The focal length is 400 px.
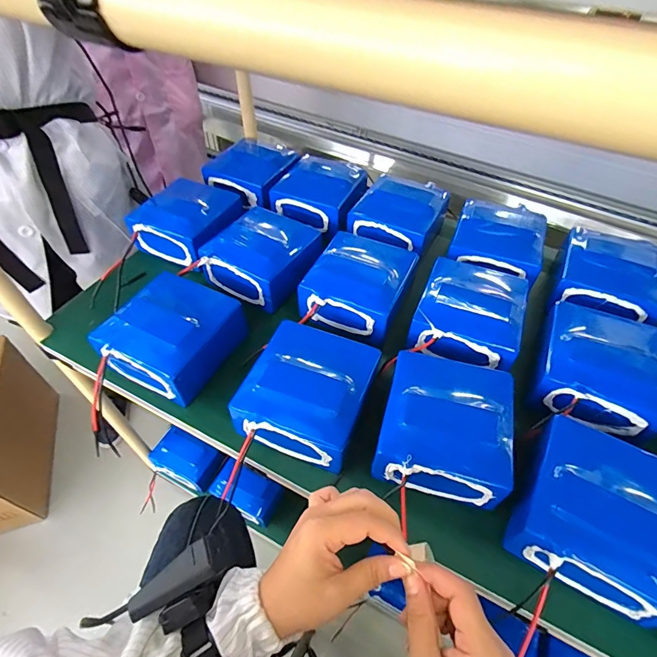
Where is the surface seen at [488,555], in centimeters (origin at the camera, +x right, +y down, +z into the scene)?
(17.3, 24.4, 42.3)

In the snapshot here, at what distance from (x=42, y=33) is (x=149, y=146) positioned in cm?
53.8

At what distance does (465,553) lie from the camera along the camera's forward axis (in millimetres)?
430

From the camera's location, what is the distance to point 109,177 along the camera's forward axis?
0.726 metres

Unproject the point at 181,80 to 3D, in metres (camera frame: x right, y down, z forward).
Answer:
(-0.389, -0.656, 1.083)

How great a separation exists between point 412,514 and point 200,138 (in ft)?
3.892

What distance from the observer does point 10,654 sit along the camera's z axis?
0.894ft

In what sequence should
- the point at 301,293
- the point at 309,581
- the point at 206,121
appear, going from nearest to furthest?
the point at 309,581 → the point at 301,293 → the point at 206,121

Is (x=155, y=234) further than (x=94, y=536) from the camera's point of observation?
No

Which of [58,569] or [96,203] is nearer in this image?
[96,203]

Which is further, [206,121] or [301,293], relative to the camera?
[206,121]

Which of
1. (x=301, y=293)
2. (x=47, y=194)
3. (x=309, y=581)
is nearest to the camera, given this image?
(x=309, y=581)

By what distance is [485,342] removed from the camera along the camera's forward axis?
515 millimetres

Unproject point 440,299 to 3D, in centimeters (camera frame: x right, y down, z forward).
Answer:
(15.6, -4.0, 55.3)

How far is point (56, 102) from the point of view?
24.80 inches

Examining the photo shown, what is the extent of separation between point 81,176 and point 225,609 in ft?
2.215

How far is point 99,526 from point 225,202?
0.983 metres

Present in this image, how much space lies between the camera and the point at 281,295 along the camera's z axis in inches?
24.84

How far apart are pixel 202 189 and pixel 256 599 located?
71.4 cm

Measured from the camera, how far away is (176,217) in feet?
2.222

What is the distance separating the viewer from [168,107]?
3.560 ft

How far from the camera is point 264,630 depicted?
275 mm

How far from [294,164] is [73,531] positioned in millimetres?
1123
